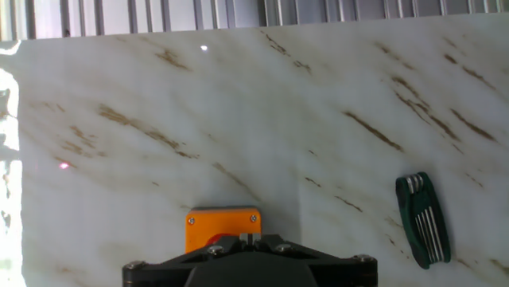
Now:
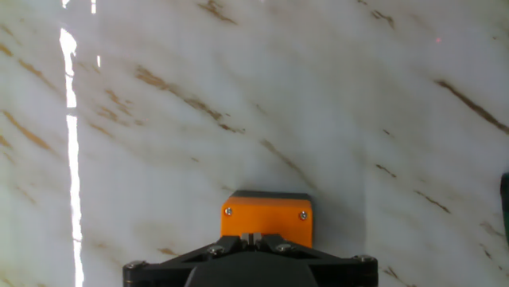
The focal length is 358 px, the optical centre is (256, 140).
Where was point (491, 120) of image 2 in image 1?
[384, 139]
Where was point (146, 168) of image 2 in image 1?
[110, 194]
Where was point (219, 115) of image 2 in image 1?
[177, 144]
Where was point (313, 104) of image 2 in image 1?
[254, 132]
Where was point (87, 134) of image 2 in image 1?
[51, 166]
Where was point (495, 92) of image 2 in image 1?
[384, 118]
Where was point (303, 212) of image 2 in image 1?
[253, 216]
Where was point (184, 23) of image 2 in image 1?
[144, 68]
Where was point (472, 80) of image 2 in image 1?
[368, 111]
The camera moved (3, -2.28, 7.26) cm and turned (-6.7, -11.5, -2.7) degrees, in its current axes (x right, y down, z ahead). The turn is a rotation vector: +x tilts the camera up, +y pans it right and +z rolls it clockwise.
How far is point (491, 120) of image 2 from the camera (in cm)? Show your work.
Match in image 1: (384, 139)
Lens distortion: small
With the camera's turn undone = (384, 139) rotated by (6.7, 11.5, 2.7) degrees = (475, 103)
Disparity in y = 103 - 120 = -17 px
Pixels from centre = 103 - 140 = -37 px
Depth = (focal length * move down - pixels from centre * move ahead) / disparity = (358 * (-2.28) - (-37) * 7.26) / (-17) = (-816.24 - (-268.62)) / (-17) = -547.62 / (-17) = 32.2 cm
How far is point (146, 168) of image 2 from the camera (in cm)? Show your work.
Match in image 1: (110, 194)
Lens distortion: small
With the camera's turn undone = (110, 194) rotated by (6.7, 11.5, 2.7) degrees = (188, 145)
Disparity in x = 188 - 146 = 42 px
Pixels from centre = 188 - 256 = -68 px
Depth = (focal length * move right - pixels from centre * move ahead) / disparity = (358 * 3 - (-68) * 7.26) / 42 = (1074 - (-493.68)) / 42 = 1567.68 / 42 = 37.3 cm
